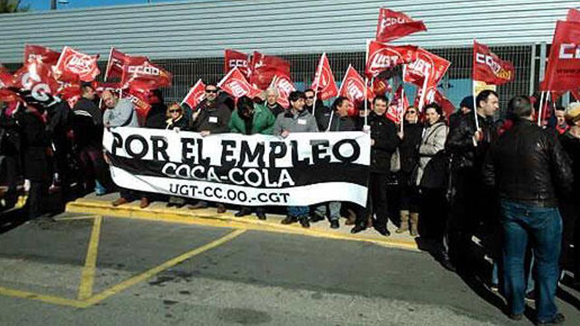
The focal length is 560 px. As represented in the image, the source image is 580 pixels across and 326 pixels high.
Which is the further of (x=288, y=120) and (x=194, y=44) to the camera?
(x=194, y=44)

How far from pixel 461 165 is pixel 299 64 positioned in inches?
483

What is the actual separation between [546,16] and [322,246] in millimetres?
11401

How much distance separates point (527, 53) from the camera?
1447 centimetres

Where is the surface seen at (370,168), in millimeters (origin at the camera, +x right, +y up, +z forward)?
(1091, -80, 7551)

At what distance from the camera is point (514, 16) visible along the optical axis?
15188mm

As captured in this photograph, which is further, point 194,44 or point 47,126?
point 194,44

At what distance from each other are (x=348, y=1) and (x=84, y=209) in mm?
11040

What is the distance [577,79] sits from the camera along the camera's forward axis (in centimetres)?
582

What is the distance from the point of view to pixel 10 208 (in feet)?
29.6

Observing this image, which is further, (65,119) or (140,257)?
(65,119)

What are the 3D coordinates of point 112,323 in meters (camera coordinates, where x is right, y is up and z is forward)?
(-1.42, -1.28, 4.46)

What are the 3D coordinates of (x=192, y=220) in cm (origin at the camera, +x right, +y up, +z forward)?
(-146, -86, 841)

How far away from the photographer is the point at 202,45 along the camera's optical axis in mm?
19297

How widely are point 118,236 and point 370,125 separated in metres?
3.72

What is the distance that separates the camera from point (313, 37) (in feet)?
57.9

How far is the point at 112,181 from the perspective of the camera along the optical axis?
33.3 ft

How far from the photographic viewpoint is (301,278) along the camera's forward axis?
5.73m

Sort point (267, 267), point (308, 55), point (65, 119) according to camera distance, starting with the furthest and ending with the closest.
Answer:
point (308, 55) → point (65, 119) → point (267, 267)

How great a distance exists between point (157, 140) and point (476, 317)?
5.77 metres

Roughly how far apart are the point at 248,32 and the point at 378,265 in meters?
13.7

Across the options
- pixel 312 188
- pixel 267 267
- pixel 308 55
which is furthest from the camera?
pixel 308 55

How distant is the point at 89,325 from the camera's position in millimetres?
4434
